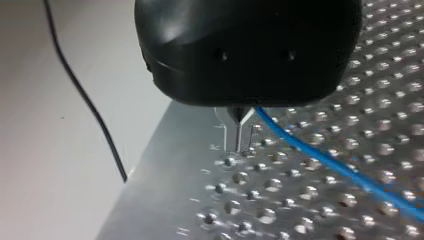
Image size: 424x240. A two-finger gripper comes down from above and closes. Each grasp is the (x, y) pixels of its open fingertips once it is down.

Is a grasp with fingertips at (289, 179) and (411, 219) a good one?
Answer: No

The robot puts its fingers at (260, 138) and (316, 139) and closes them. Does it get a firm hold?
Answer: Yes

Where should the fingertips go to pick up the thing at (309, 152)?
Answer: [[241, 131], [338, 153]]

